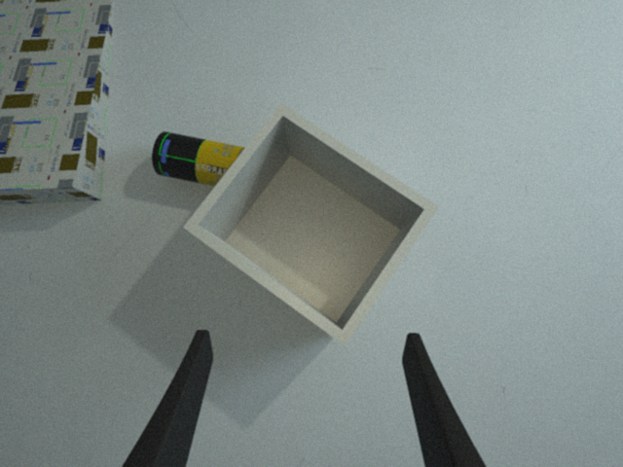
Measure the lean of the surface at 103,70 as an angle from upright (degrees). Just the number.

1

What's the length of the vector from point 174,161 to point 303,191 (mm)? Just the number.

95

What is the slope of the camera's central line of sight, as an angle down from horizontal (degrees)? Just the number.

80

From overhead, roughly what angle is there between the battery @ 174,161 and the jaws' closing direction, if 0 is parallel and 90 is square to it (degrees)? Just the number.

11

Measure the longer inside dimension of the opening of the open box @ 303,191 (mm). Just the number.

102

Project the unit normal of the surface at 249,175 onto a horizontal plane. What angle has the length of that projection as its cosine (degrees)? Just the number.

0

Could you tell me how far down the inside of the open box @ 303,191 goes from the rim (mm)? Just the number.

63

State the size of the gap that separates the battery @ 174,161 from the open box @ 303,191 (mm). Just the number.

8

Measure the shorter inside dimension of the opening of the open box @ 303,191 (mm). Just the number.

83

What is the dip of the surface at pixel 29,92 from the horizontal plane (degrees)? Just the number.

11

